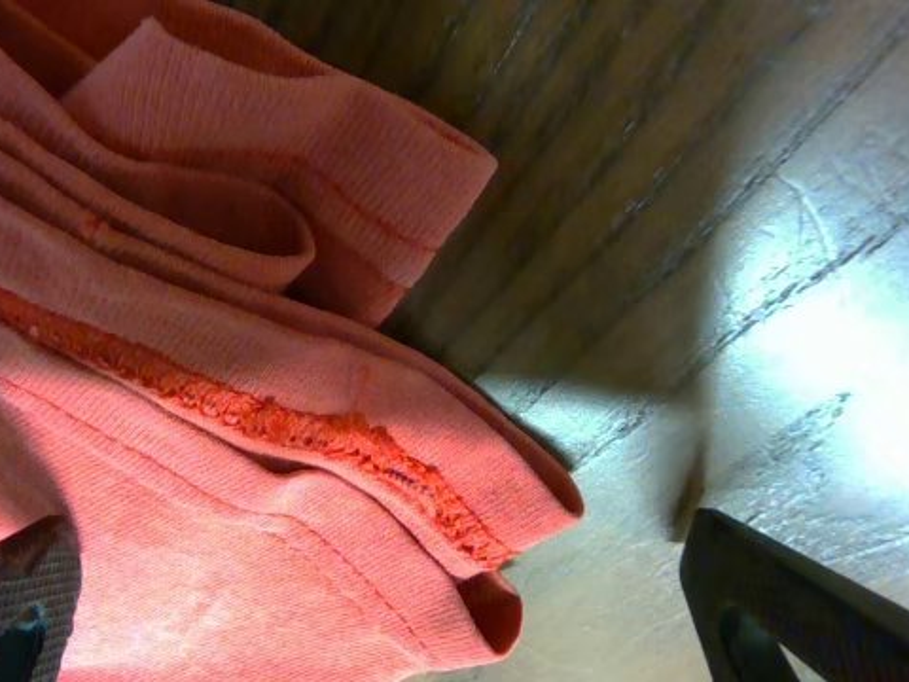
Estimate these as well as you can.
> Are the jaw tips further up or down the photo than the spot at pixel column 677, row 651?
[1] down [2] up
2
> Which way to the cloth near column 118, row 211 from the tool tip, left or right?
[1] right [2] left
2
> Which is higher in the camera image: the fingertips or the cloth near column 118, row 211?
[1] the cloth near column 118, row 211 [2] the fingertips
1
